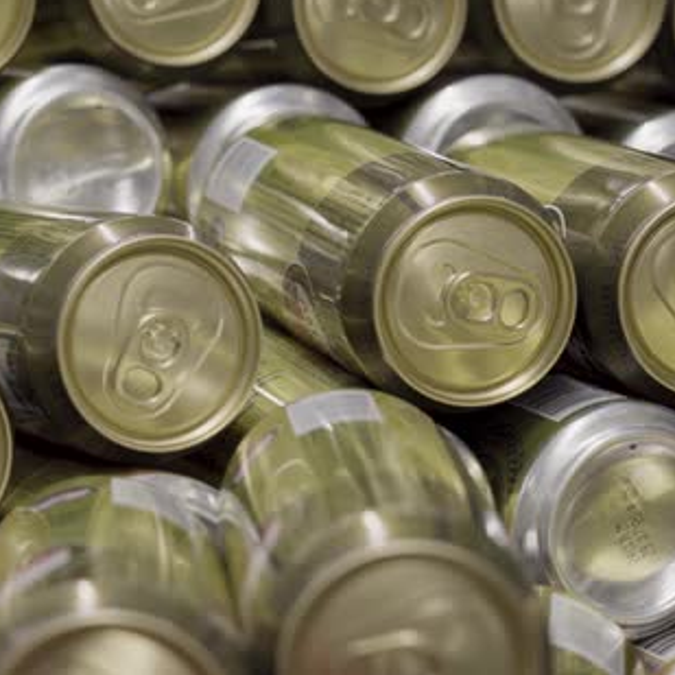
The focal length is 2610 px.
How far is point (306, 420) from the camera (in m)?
0.666
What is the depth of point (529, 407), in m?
0.726
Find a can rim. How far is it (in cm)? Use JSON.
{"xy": [610, 448], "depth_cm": 70.8}
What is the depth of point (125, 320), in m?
0.689
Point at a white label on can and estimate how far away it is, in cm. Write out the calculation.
Location: (562, 398)
Opposite edges: (514, 403), (617, 396)
Size in pixels = √((617 - 514)² + (403 - 396)²) = 103 px
True size ≈ 2.9 cm
Distance = focal length × true size / size in pixels = 2610 × 2.9 / 103 = 73.5 cm
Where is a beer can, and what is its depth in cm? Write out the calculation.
Location: (383, 250)
Opposite edges: (199, 140), (558, 354)
Size in pixels = √((558 - 199)² + (354 - 140)²) = 418 px
True size ≈ 11.4 cm
Distance = focal length × true size / size in pixels = 2610 × 11.4 / 418 = 71.2 cm
